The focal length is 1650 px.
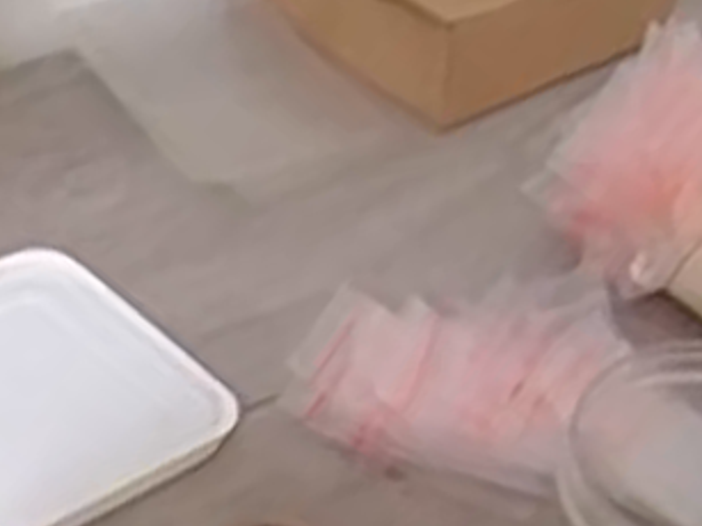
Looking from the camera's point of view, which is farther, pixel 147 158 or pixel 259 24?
pixel 259 24

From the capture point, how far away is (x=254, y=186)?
2.319 feet

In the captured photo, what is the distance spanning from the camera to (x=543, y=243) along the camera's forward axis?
68.7 centimetres

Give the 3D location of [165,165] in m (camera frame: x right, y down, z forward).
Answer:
(-0.080, -0.042, 0.722)

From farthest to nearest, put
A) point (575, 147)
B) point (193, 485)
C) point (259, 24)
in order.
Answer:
point (259, 24) > point (575, 147) > point (193, 485)

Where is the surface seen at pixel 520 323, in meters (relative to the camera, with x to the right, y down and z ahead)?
(0.062, 0.022, 0.598)

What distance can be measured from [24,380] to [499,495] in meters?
0.18

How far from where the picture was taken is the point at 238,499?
574mm

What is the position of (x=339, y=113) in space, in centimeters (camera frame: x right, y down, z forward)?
(-0.5, -7.3, 80.4)

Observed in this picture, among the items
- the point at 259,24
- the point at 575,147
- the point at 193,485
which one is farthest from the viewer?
the point at 259,24

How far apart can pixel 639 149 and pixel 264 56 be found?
0.23m

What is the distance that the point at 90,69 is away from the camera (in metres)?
0.78

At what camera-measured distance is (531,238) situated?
2.257ft

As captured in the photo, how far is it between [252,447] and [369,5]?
0.864 ft

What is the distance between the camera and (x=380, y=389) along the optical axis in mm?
591

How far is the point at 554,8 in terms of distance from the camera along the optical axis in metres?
0.79

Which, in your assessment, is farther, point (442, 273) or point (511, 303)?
point (442, 273)

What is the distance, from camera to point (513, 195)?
2.254 ft

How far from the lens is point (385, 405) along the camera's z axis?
587 millimetres

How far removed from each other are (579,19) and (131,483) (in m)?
0.35

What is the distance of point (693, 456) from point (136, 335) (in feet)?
0.70

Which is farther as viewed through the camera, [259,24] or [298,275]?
[259,24]

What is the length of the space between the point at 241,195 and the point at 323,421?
14.3 centimetres
